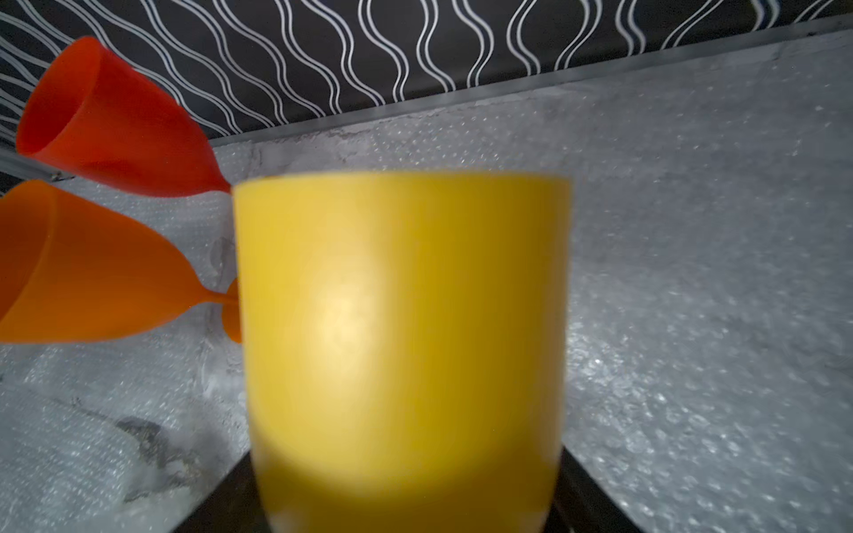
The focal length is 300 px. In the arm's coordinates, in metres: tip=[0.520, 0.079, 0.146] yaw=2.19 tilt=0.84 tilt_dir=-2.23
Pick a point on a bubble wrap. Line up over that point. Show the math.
Bubble wrap: pixel (703, 150)
Spot straight below the gripper: (474, 401)
Error right in the picture ≈ 0.167 m
Error up in the picture ≈ 0.155 m
Picture right, in the arm's axes = (cos(yaw), sin(yaw)) = (cos(2.19), sin(2.19)) = (-0.580, 0.814)
Picture up, in the arm's axes = (-sin(yaw), cos(yaw)) = (-0.814, -0.580)
Move = error right * picture right + error up * picture up = 0.167 * (-0.580, 0.814) + 0.155 * (-0.814, -0.580) = (-0.223, 0.046) m
Goal = tip + move = (0.520, 0.079) + (-0.223, 0.046) = (0.297, 0.125) m
Length of the move = sqrt((-0.223)^2 + 0.046^2) = 0.228 m
Lined up before the move (within 0.02 m)? 0.228 >= 0.02, so no
